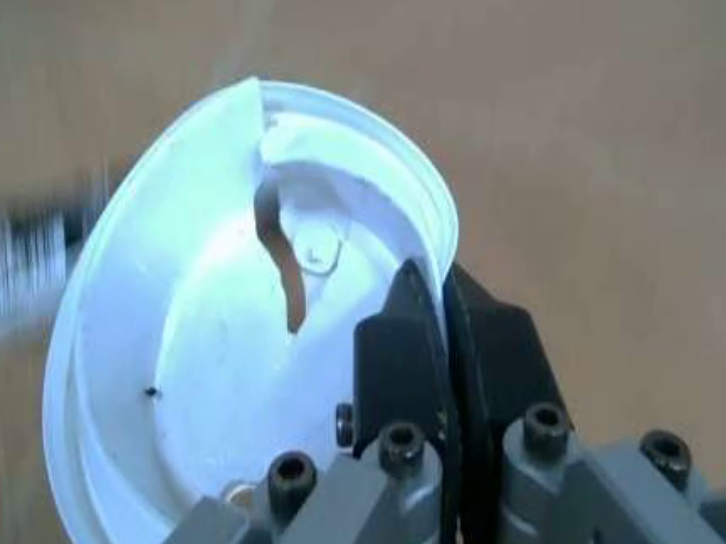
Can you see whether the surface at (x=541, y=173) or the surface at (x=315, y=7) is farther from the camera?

The surface at (x=315, y=7)

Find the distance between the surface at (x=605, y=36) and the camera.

0.303 meters

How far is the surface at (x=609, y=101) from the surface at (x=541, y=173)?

0.054 meters

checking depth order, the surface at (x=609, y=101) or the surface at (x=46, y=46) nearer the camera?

The surface at (x=609, y=101)

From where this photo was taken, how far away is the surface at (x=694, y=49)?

0.295 meters

